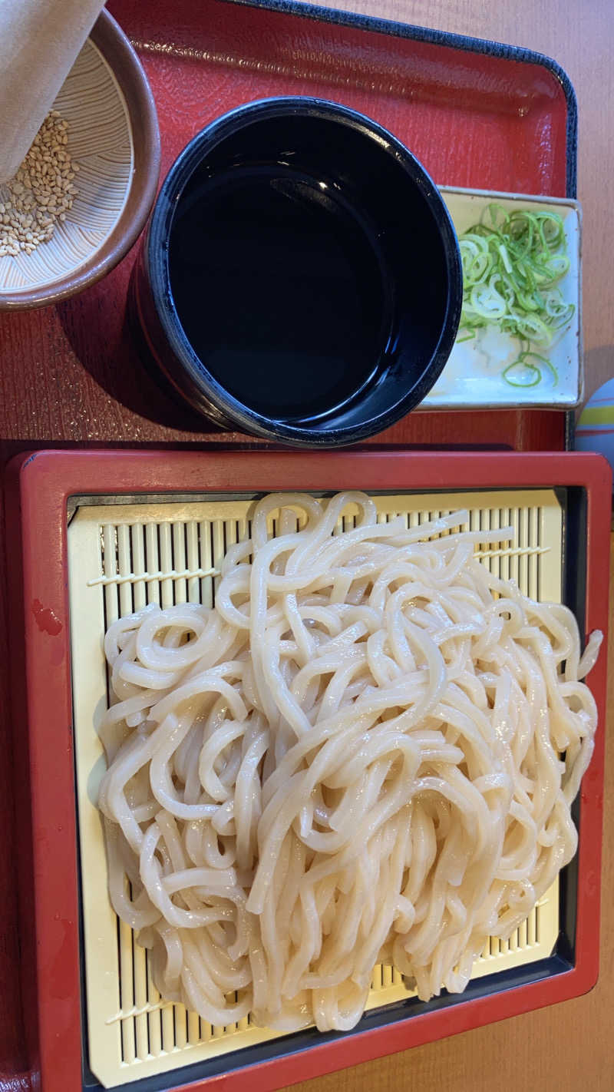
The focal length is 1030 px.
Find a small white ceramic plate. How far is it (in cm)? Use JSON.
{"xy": [504, 347], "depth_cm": 34.7}
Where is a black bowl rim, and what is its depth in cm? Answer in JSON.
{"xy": [171, 315], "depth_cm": 26.7}
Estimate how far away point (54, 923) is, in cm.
27.5
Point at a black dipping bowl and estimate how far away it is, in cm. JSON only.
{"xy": [300, 274], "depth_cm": 31.6}
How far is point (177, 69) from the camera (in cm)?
31.8
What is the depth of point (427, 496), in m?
0.319
